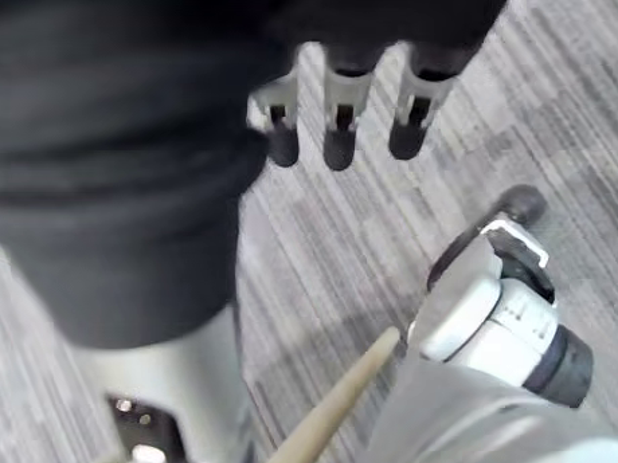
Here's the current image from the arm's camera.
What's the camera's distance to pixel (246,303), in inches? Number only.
27.4

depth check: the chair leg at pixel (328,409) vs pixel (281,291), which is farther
pixel (281,291)

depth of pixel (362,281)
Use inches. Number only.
24.0

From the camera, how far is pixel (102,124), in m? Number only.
0.046

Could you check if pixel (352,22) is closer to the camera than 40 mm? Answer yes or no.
No

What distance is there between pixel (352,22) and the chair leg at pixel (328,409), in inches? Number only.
15.1

